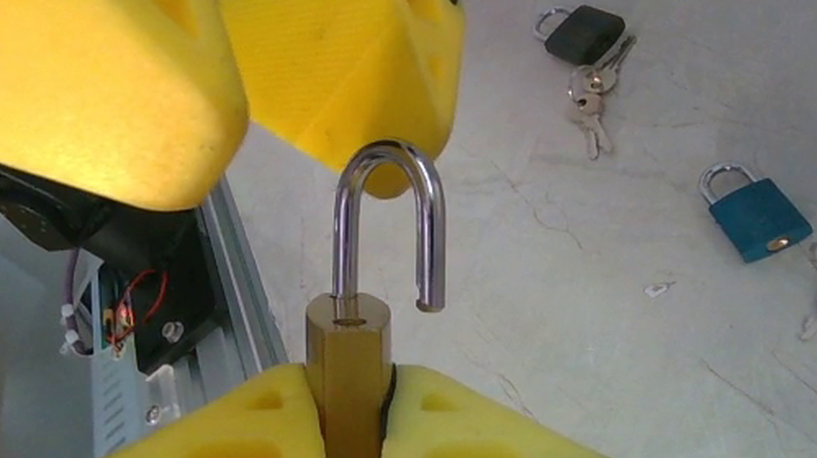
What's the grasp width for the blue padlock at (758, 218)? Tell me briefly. For the blue padlock at (758, 218), the width is 24 mm.
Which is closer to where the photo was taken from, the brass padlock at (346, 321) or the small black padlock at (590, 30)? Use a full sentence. From the camera's viewpoint, the closer of the brass padlock at (346, 321) and the small black padlock at (590, 30) is the brass padlock.
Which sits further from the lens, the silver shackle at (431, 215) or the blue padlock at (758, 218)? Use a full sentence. Of the blue padlock at (758, 218) and the silver shackle at (431, 215), the one with the larger depth is the blue padlock.
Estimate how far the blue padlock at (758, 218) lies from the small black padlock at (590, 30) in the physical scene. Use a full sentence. Going straight from the small black padlock at (590, 30) to the blue padlock at (758, 218) covers 136 mm.
